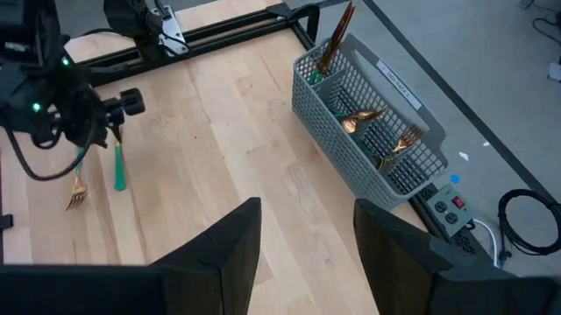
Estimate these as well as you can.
the surface at 81,113 camera depth:
44 cm
viewer distance to the surface at 126,111:
49 cm
viewer distance to the surface at 88,257:
50 cm
camera depth of the surface at 236,98:
67 cm
real distance the surface at 88,257 to the surface at 394,188:
58 cm
